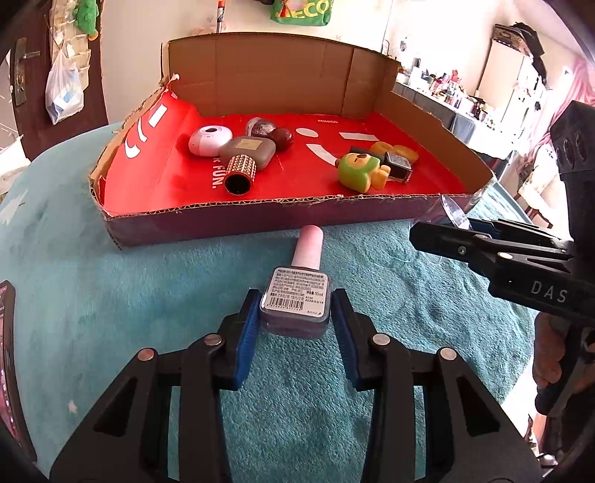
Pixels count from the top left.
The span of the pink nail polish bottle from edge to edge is 3.1 centimeters.
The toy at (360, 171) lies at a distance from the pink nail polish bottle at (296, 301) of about 13.3 centimeters.
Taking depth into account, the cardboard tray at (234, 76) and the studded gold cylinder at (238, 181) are 21.3 centimeters apart.
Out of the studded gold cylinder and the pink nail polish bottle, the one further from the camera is the studded gold cylinder.
